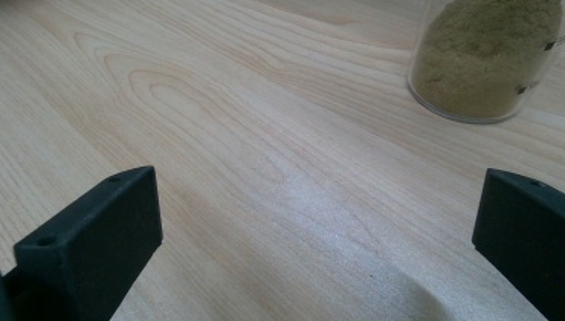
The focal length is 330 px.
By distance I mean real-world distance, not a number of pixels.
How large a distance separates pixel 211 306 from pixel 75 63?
23.4 centimetres

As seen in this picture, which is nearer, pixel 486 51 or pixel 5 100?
pixel 486 51

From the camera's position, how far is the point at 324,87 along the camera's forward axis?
232 mm

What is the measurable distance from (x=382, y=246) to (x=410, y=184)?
41mm

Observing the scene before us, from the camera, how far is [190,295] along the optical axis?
147 millimetres

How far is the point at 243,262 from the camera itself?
156mm

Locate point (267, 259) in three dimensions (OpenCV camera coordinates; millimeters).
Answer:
(-7, 46, 156)

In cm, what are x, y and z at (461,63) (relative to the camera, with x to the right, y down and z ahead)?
(10.0, -5.4, 18.1)

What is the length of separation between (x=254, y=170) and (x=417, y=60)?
124 millimetres

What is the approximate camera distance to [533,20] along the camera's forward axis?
6.02 inches

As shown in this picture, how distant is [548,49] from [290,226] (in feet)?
0.518

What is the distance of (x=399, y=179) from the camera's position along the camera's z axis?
0.587 ft

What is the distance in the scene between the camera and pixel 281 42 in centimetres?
27.4

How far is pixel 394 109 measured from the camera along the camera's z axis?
0.703 ft

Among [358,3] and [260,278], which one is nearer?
[260,278]

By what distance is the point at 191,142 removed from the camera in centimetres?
20.6

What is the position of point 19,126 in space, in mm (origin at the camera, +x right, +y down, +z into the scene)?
(-174, -23, 220)

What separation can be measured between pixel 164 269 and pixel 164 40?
21.0 centimetres

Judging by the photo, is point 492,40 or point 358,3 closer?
point 492,40

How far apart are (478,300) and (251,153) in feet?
0.435

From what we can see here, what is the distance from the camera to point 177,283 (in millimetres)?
151
